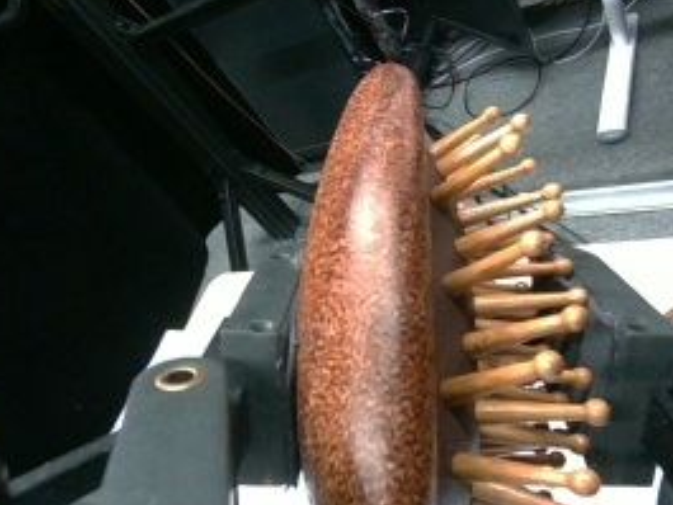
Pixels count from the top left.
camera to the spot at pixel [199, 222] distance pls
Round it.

around 173 centimetres

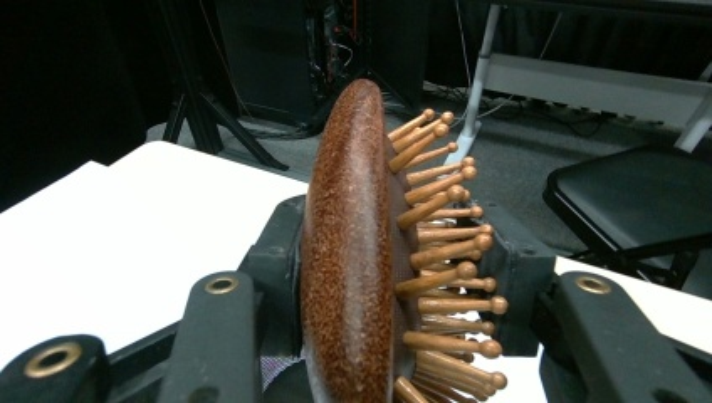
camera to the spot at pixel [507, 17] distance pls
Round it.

around 160 centimetres

